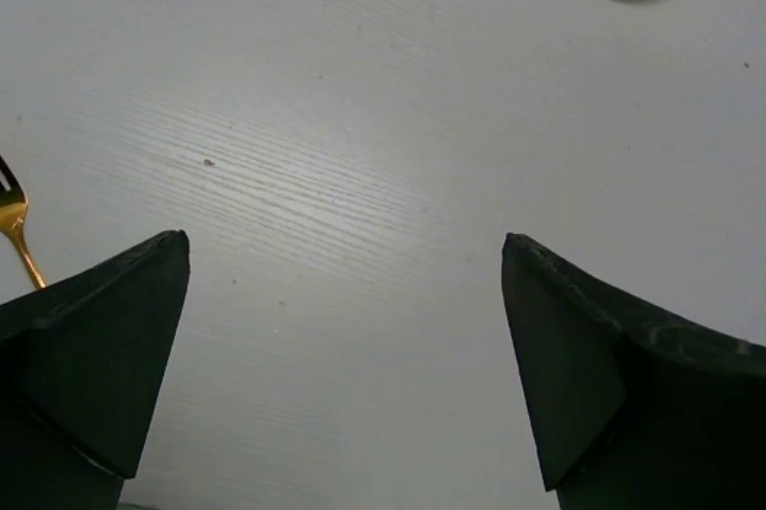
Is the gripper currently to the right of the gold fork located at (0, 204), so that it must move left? yes
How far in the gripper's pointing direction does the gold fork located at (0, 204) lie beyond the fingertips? approx. 4.6 inches
